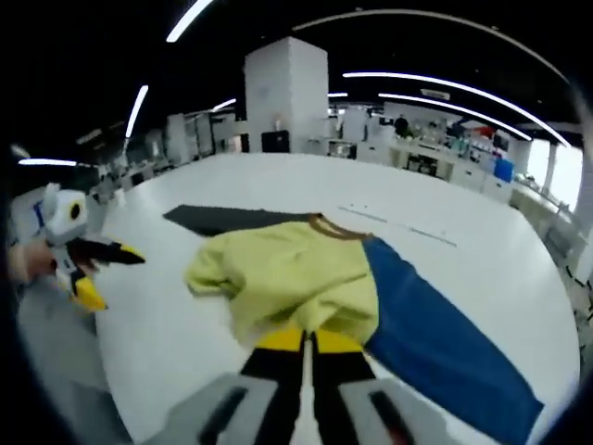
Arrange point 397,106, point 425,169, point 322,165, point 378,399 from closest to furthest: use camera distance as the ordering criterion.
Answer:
point 378,399
point 322,165
point 425,169
point 397,106

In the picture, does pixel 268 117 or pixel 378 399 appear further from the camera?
pixel 268 117

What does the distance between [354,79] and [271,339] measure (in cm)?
660.8

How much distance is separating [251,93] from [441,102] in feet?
17.096

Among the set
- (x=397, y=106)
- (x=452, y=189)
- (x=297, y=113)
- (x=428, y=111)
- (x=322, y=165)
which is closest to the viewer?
(x=452, y=189)

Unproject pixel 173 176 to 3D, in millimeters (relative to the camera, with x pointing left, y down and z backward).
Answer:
(863, -406, -1022)

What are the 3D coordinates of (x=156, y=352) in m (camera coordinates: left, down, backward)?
(0.186, 0.142, -0.158)

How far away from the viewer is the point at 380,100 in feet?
15.768

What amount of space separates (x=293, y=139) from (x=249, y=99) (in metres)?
1.133

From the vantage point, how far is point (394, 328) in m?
0.188

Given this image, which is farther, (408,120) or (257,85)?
(408,120)

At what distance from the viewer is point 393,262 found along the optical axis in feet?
0.928

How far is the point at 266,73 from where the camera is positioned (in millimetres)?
2024

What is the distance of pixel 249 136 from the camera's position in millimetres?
2715

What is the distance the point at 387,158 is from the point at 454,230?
1882mm

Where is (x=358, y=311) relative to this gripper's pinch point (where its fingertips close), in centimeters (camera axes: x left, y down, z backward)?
(-4.5, 2.2, -6.5)

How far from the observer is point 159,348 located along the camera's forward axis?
0.165 meters

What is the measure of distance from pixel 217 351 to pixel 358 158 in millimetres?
2315

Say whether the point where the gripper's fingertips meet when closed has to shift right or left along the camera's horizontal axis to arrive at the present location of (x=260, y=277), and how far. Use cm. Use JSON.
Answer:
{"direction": "left", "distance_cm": 6.4}

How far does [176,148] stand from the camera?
4352 millimetres

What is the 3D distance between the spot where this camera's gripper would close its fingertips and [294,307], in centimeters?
8.6

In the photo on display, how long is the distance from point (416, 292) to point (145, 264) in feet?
1.594

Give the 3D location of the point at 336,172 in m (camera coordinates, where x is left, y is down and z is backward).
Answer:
(-0.126, -0.261, -0.741)

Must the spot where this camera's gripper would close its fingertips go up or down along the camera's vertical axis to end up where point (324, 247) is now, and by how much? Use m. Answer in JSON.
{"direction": "up", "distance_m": 0.040}

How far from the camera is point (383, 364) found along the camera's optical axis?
0.159 m

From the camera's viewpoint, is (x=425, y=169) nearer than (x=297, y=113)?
No

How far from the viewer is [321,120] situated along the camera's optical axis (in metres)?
2.156
